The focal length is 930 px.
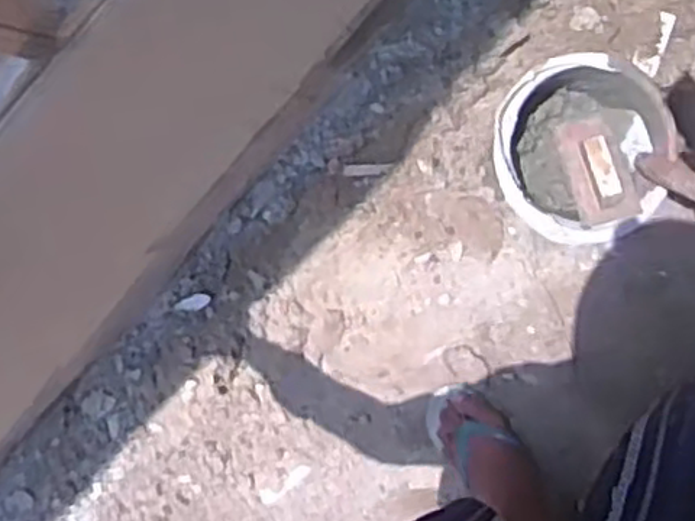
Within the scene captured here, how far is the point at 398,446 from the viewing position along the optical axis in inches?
59.37

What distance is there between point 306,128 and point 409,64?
170mm

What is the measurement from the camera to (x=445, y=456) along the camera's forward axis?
4.912ft

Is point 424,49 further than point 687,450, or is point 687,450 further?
point 424,49

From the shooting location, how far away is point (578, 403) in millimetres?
1378

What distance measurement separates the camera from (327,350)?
4.791ft

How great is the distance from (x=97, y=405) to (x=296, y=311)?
335 millimetres

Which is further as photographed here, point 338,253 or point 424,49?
point 338,253

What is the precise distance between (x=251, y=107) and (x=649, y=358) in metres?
0.67

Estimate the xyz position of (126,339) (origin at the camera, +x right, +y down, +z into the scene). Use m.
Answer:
(-0.320, 0.116, 1.447)

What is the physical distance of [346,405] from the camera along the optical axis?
149.1 centimetres

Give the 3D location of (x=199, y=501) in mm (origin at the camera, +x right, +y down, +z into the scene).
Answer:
(-227, 379, 1524)

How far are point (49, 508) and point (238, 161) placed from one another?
0.64 metres

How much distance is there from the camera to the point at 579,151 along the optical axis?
1.27 meters

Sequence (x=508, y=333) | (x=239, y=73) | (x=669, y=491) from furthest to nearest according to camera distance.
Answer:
(x=508, y=333) > (x=239, y=73) > (x=669, y=491)

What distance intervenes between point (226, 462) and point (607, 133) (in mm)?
780

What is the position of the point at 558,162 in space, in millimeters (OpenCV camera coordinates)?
(301, -140, 1295)

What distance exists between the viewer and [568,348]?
1.37 meters

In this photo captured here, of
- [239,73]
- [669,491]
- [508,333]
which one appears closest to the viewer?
[669,491]

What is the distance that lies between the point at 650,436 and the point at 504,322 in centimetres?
56.7

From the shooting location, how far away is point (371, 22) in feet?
4.12

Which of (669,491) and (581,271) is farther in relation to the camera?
(581,271)

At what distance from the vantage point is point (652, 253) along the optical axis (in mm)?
1327
